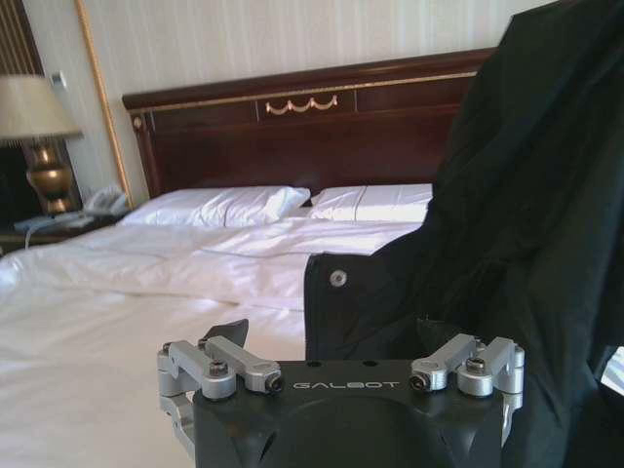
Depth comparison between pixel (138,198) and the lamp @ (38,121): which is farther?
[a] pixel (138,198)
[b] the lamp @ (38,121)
[a] pixel (138,198)
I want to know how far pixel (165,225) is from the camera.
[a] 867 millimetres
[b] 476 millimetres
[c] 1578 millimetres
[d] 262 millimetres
[c] 1578 millimetres
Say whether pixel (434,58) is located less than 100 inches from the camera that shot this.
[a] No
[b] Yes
[b] Yes
